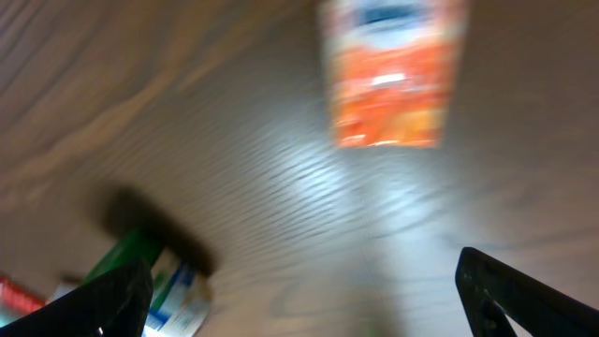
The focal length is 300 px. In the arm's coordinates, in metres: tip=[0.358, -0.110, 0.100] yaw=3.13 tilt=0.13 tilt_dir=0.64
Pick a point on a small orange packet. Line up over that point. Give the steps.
Small orange packet: pixel (391, 37)
Where the gripper would land: (315, 137)
Error right in the image ≈ 0.035 m
Error up in the image ≈ 0.060 m
Image right, in the arm's axes = (cos(yaw), sin(yaw)) = (cos(3.13), sin(3.13)) = (-1.000, 0.012)
Image up, in the arm's axes = (-sin(yaw), cos(yaw)) = (-0.012, -1.000)
Move = error right × image right + error up × image up = 0.035 × (-1.000, 0.012) + 0.060 × (-0.012, -1.000) = (-0.036, -0.060) m
Target = tip + move = (0.358, -0.110) + (-0.036, -0.060) = (0.322, -0.170) m
Length of the move = √((-0.036)² + (-0.060)²) = 0.070 m
Lined up before the move (within 0.02 m)? 0.070 ≥ 0.02, so no
